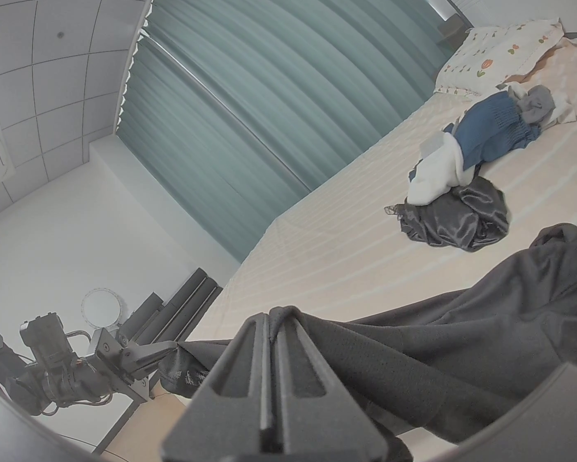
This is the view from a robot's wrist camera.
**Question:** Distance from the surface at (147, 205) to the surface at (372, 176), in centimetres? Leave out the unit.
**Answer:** 272.0

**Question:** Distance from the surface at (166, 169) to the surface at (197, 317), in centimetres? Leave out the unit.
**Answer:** 194.2

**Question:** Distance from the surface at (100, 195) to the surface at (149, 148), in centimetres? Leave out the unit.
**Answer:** 100.6

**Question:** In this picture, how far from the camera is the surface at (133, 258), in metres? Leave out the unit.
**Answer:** 2.361

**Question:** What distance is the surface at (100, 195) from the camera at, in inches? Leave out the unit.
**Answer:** 90.1

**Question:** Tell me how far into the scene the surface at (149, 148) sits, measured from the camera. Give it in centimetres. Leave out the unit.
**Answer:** 234.7

